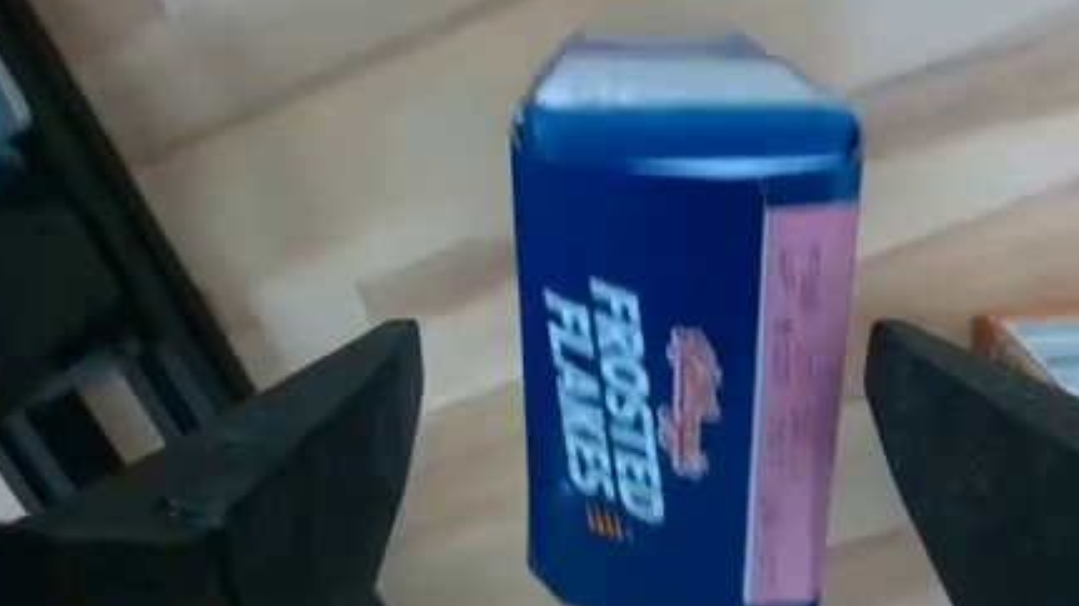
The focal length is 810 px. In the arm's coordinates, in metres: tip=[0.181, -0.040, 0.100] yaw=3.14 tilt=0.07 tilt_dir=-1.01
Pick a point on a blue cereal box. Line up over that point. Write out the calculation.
Blue cereal box: pixel (684, 154)
Going straight down, the gripper lands at: (647, 354)
Error right in the picture ≈ 0.003 m
Error up in the picture ≈ 0.030 m
Picture right, in the arm's axes = (cos(yaw), sin(yaw)) = (cos(3.14), sin(3.14)) = (-1.000, 0.002)
Picture up, in the arm's axes = (-sin(yaw), cos(yaw)) = (-0.002, -1.000)
Move = error right × picture right + error up × picture up = 0.003 × (-1.000, 0.002) + 0.030 × (-0.002, -1.000) = (-0.003, -0.030) m
Goal = tip + move = (0.181, -0.040) + (-0.003, -0.030) = (0.178, -0.070) m
Length of the move = √((-0.003)² + (-0.030)²) = 0.030 m
Already lined up (within 0.02 m)? 0.030 ≥ 0.02, so no
